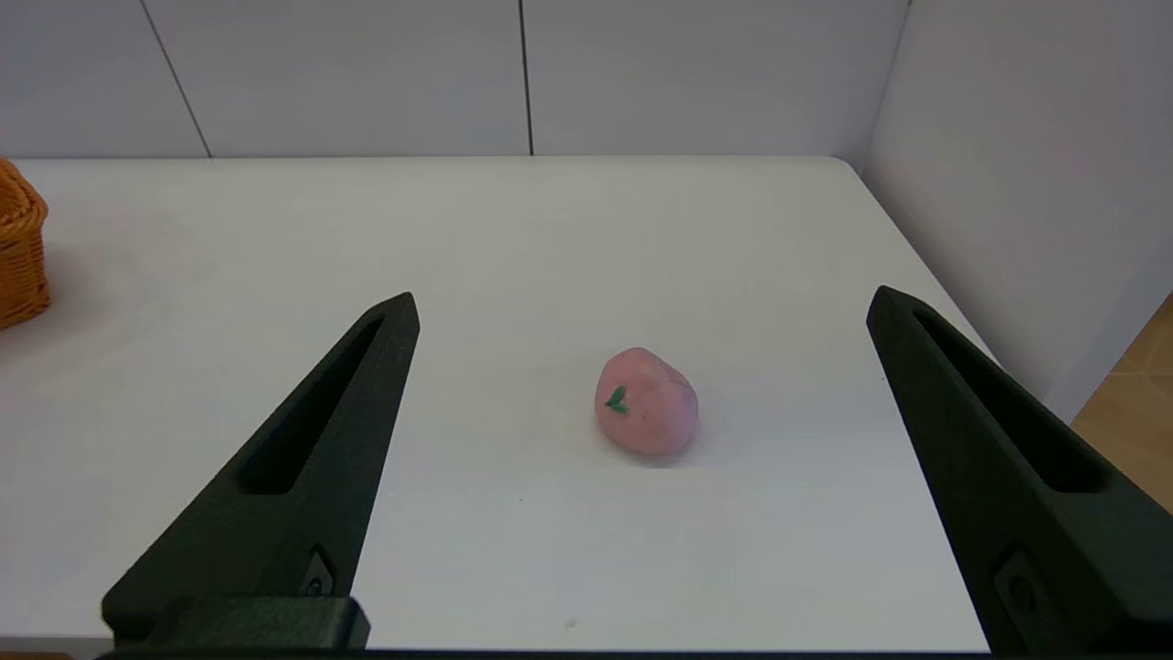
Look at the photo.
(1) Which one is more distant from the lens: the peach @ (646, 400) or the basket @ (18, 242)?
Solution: The basket
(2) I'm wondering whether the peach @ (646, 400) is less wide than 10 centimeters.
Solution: Yep
